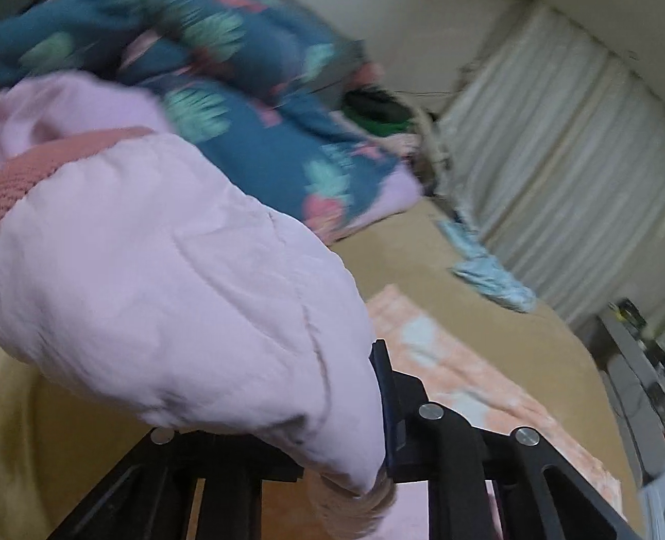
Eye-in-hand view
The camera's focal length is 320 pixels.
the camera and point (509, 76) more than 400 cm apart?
No
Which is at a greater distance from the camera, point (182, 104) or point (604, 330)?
Point (604, 330)
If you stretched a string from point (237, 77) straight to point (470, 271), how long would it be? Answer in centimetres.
Roughly 90 cm
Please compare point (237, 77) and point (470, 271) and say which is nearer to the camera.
Point (237, 77)
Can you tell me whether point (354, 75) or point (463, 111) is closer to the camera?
Point (354, 75)
